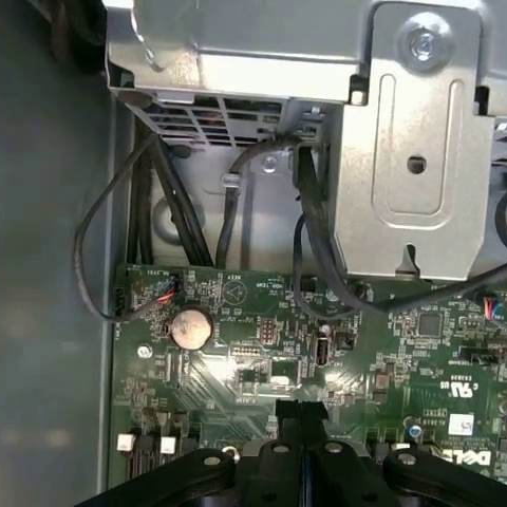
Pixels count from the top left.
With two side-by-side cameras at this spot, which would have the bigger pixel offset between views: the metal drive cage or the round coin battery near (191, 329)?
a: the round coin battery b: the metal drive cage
b: the metal drive cage
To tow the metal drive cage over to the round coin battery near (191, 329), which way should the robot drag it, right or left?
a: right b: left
b: left
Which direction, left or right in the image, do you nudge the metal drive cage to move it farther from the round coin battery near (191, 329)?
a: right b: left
a: right
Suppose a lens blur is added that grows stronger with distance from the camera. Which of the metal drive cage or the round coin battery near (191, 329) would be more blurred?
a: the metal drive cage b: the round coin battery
b: the round coin battery
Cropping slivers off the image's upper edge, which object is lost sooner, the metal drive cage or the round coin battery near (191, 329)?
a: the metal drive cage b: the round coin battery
a: the metal drive cage
